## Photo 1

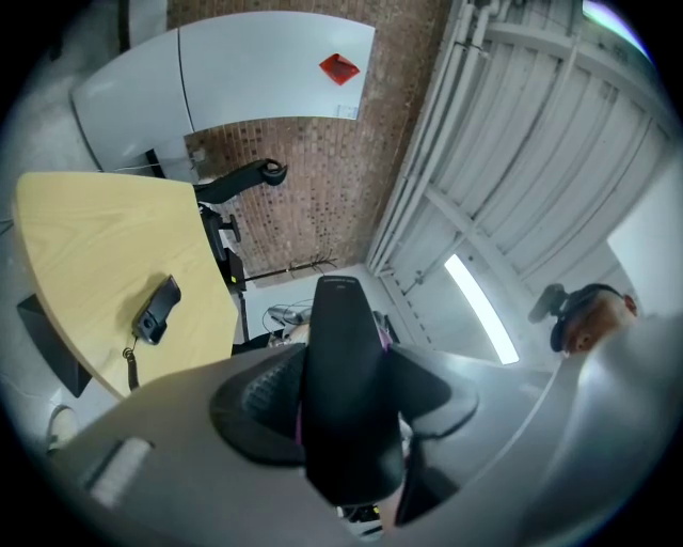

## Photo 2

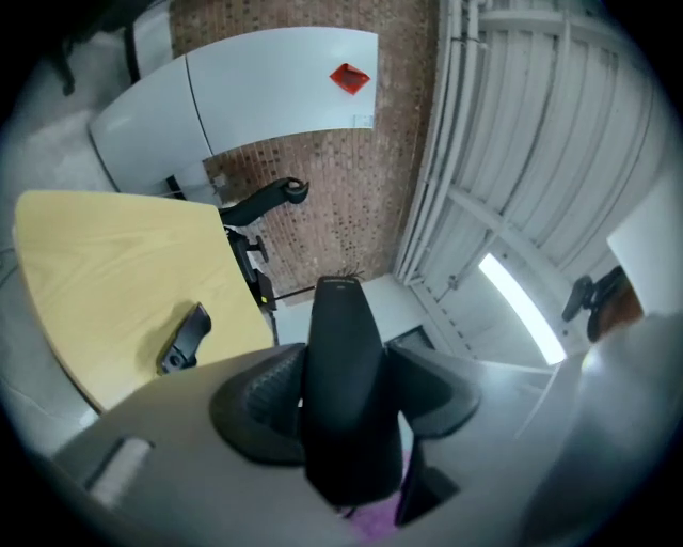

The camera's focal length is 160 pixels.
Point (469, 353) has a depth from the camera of 1.9 m.
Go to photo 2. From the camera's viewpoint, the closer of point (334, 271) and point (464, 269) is point (464, 269).
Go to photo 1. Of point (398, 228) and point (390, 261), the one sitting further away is point (390, 261).
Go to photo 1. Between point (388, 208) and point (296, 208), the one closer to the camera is point (296, 208).
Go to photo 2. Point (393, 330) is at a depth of 2.5 m.
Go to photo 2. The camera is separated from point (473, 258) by 1.6 m.
